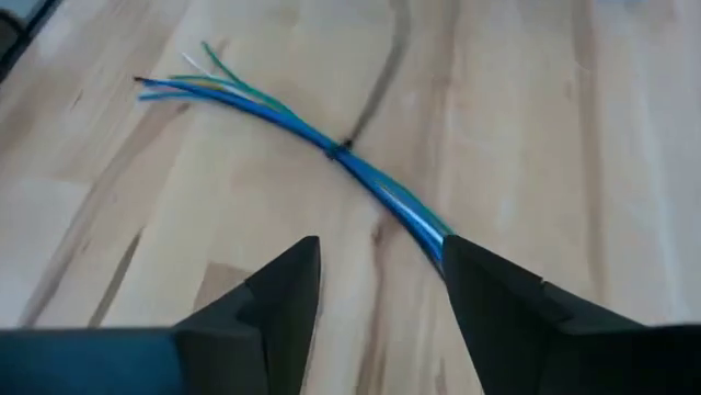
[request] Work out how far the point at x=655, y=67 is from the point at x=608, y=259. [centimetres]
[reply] 16.9
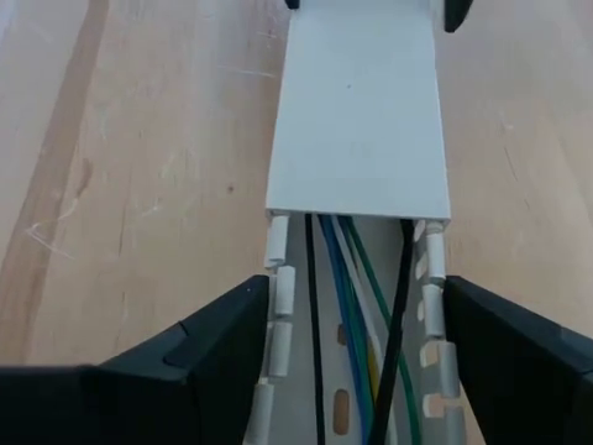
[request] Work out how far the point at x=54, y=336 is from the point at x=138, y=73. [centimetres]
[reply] 12.0
